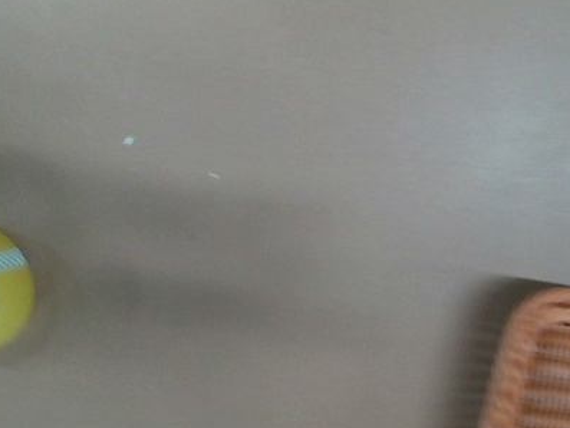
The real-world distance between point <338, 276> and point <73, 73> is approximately 9.8 in.
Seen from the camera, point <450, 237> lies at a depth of 16.0 in.
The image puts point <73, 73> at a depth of 17.3 in.
